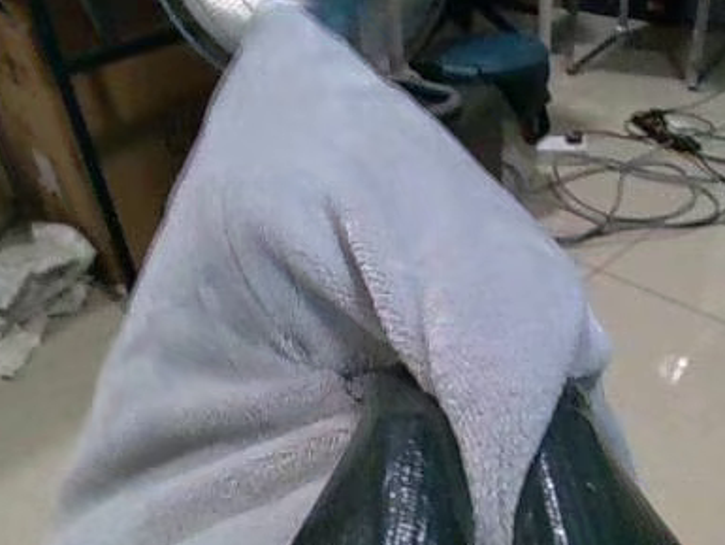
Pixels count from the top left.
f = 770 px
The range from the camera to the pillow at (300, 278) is four inches.
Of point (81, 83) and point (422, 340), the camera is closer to point (422, 340).
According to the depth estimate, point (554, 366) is three inches from the camera.
